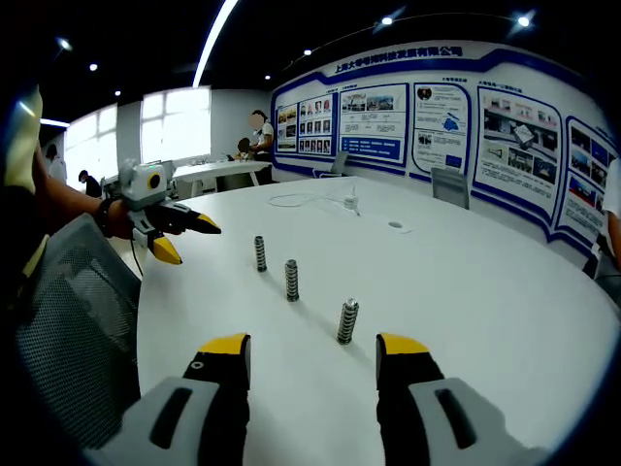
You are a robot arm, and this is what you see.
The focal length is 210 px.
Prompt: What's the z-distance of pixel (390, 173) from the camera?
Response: 2.32 metres

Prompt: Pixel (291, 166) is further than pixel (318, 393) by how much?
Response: 3.93 metres

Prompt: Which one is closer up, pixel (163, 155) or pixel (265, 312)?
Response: pixel (265, 312)

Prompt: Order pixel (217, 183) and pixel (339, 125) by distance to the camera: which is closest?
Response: pixel (339, 125)

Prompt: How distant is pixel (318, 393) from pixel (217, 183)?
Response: 3.76 metres

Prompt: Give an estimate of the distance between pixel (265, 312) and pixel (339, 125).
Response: 3.11 metres

